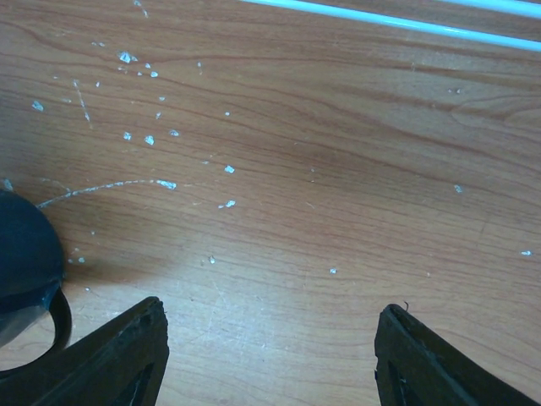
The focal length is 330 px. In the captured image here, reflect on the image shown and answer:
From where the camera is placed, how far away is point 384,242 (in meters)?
0.169

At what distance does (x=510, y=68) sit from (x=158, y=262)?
202mm

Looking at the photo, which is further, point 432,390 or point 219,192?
point 219,192

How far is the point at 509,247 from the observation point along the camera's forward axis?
0.165m

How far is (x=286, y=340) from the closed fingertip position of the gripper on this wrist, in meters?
0.093

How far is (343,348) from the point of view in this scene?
0.176 m

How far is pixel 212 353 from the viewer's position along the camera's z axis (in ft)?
0.595

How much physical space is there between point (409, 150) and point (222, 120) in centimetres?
9.5

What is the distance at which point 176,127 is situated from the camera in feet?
0.560

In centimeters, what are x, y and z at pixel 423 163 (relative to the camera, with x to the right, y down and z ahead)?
(7.6, -1.9, 16.4)

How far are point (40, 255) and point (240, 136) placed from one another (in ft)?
0.389

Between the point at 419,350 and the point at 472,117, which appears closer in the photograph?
the point at 419,350

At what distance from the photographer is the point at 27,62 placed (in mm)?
172

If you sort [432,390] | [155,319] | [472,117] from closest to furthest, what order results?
[432,390] < [155,319] < [472,117]

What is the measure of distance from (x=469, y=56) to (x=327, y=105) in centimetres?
7.2

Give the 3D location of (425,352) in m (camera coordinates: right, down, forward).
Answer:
(0.031, 0.030, 0.066)

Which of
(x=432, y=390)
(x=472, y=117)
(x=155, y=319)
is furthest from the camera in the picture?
(x=472, y=117)

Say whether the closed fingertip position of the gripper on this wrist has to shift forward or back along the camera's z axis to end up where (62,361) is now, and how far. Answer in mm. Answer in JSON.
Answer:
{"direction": "back", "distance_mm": 38}

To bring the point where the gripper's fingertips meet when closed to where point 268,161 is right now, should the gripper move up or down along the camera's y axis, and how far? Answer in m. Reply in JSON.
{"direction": "up", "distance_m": 0.053}

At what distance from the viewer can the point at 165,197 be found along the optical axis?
175mm

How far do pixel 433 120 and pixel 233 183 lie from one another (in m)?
0.104

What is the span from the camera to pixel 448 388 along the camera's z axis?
58 mm

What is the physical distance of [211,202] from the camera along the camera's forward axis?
0.568ft

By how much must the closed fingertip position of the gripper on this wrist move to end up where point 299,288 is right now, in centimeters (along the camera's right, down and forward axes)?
(1.4, 1.3, 7.9)

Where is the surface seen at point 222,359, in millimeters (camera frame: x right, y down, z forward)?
(-26, 87, 181)

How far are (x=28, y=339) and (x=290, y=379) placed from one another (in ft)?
0.495

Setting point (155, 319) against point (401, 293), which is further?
point (401, 293)
